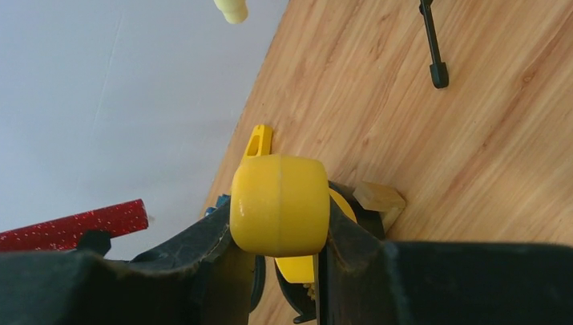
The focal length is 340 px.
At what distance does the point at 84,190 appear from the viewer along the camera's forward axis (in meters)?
0.636

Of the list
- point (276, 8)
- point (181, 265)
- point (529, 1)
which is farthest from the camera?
point (276, 8)

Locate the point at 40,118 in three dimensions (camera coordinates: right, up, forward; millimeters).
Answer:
(-387, 70, 548)

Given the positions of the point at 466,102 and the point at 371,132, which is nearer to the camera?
the point at 466,102

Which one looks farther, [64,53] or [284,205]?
[64,53]

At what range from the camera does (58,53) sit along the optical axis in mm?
511

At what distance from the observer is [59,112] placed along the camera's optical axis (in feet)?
1.817

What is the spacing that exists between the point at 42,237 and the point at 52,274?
0.430 meters

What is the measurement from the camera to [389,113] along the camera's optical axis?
34.1cm

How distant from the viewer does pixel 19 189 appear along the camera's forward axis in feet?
1.951

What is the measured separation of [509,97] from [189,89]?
50.1cm

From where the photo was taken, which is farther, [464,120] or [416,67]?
[416,67]

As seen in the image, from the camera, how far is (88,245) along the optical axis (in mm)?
399

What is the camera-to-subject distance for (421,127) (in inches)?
12.01

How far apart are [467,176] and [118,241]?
26.92 inches

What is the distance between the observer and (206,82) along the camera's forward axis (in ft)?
2.006

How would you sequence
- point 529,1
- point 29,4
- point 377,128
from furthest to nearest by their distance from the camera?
point 29,4 > point 377,128 > point 529,1

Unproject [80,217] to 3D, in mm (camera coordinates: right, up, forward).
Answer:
(-236, -62, 403)

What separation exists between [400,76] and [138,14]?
1.343ft

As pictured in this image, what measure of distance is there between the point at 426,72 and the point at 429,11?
5.5 centimetres

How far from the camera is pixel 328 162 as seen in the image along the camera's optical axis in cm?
41.2

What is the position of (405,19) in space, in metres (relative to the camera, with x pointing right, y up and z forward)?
(0.124, 0.147, 0.344)

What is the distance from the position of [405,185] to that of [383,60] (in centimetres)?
14.1
